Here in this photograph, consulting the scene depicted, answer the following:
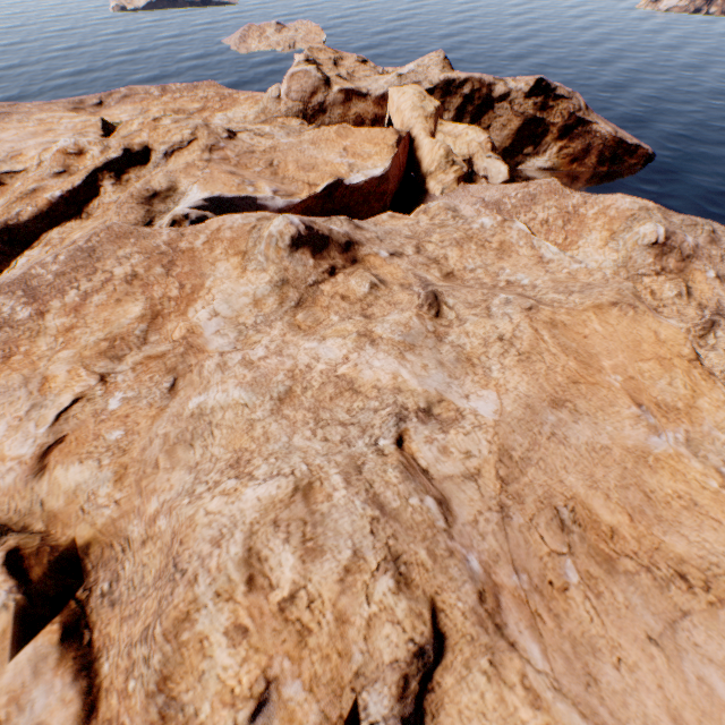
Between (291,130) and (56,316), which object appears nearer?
(56,316)

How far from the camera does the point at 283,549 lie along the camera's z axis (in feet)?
33.0

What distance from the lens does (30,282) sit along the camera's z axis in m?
18.8

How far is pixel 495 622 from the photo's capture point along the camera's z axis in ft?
31.4

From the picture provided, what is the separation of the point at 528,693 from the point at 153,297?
21902 millimetres

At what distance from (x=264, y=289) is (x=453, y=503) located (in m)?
14.5

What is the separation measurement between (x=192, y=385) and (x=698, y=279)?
116ft

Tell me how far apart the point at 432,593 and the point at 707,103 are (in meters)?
103

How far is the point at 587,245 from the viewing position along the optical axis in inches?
1172

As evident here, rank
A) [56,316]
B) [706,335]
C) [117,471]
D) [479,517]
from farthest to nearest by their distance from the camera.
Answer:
[706,335] → [56,316] → [117,471] → [479,517]

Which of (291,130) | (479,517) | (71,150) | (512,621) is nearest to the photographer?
(512,621)

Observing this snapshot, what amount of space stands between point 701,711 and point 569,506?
17.1 ft

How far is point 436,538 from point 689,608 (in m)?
7.94

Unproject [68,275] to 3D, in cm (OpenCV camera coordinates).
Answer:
(-1575, -464, 1942)

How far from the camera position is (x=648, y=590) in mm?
11102

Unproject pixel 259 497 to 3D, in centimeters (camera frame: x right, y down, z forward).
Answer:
(-312, 412, 1104)

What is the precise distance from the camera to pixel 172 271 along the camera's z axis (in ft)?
67.9

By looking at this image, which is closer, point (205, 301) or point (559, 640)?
point (559, 640)

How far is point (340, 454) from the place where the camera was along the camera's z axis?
1245 cm

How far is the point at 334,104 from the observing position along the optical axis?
47.8 meters

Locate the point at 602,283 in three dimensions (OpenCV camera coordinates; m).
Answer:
(12.25, -4.02, 18.53)

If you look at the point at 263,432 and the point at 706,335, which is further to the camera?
the point at 706,335

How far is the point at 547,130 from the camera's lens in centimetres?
4988
